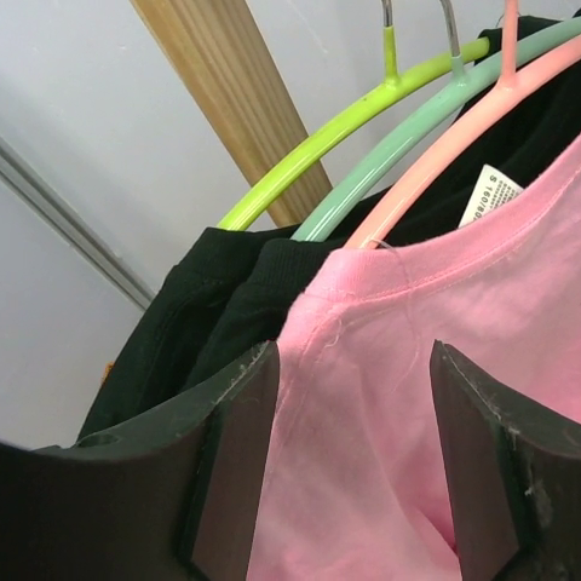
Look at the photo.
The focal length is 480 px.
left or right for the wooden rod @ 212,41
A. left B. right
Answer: A
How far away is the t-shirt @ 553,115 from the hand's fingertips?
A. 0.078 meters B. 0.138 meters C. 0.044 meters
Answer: B
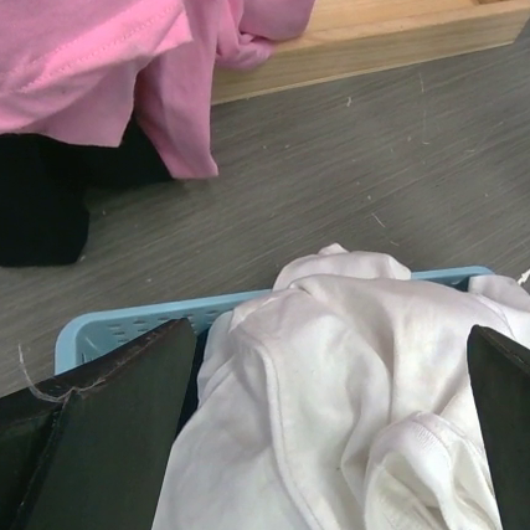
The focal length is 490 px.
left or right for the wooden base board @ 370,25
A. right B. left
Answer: A
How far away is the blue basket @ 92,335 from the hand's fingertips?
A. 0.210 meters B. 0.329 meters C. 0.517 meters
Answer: A
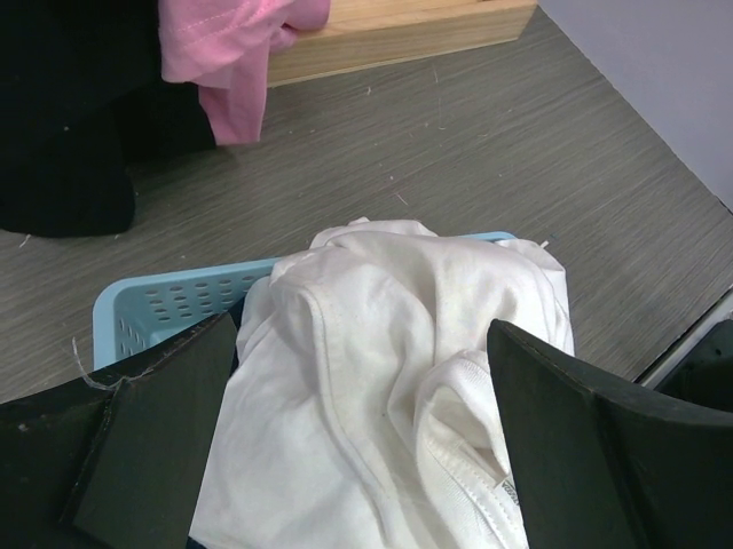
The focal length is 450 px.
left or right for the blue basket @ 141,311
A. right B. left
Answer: B
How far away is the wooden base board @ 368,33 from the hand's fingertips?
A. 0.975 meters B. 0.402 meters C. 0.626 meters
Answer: B
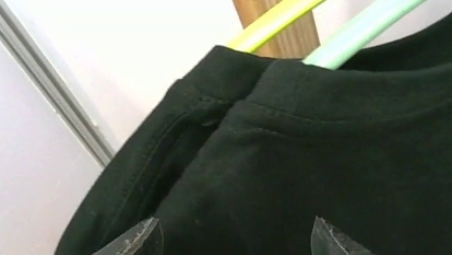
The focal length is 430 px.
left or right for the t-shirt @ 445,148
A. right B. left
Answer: A
